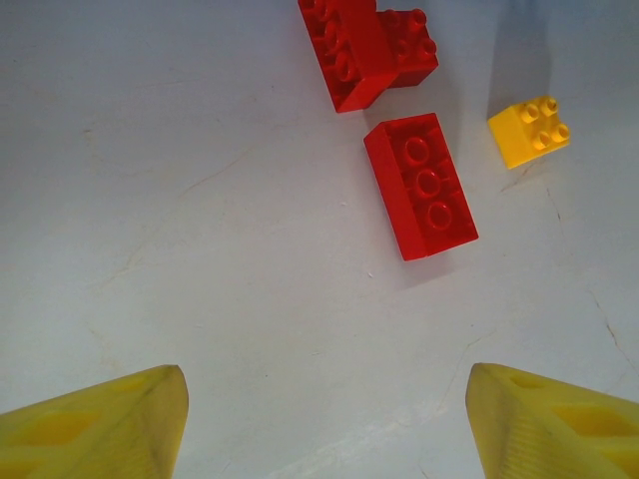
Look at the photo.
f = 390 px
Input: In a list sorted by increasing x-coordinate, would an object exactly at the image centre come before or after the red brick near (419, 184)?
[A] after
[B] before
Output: [B] before
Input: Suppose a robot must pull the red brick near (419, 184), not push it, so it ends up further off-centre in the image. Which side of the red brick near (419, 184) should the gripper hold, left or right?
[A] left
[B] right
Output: [B] right
